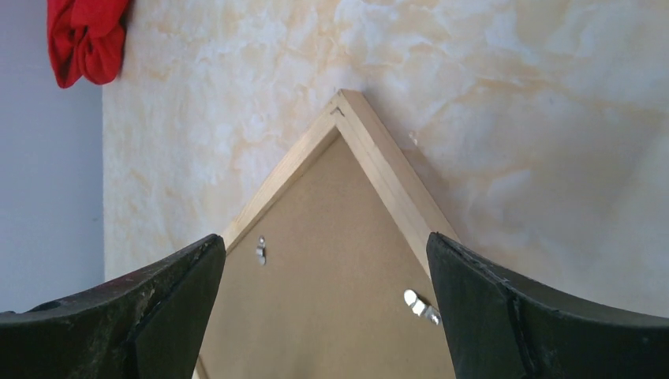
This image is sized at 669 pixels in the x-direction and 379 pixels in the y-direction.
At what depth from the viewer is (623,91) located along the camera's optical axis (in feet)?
0.409

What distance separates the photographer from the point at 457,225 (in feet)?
0.564

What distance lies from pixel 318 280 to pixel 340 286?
0.020m

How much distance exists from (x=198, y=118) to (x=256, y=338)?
21.3 cm

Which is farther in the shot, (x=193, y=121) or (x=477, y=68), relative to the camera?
(x=193, y=121)

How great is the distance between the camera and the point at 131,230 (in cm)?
49.8

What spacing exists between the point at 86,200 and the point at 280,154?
20.46 inches

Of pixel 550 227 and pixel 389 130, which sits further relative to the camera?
pixel 389 130

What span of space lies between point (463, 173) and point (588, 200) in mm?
52

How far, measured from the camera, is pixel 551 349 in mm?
66

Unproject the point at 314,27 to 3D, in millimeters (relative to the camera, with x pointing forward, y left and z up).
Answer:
(220, 13, 106)

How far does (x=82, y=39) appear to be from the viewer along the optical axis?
414 millimetres

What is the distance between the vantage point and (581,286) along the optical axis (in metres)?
0.140

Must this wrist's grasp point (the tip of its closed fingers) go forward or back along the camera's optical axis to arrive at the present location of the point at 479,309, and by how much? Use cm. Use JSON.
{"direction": "back", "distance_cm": 5.2}

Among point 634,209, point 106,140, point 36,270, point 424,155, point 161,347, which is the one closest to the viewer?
point 161,347

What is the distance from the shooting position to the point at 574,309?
0.070 meters

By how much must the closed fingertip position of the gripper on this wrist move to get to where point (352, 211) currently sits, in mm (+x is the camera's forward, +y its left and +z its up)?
(60, -15, 9)

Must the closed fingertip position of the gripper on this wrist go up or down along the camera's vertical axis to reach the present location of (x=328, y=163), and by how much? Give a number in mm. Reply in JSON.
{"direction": "up", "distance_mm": 38}

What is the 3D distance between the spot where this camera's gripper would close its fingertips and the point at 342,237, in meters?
0.068

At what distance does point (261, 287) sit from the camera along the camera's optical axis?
283 mm

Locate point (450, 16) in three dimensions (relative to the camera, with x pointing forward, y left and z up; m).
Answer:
(0.162, -0.055, 0.084)

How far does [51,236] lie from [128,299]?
67.1 centimetres

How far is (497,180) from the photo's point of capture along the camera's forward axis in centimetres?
15.7

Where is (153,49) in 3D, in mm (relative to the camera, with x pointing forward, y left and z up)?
(379, 204, 160)

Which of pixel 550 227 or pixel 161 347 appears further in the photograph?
pixel 550 227

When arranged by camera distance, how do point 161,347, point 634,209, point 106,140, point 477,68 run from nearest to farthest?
point 161,347
point 634,209
point 477,68
point 106,140

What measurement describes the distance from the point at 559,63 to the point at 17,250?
0.759 m
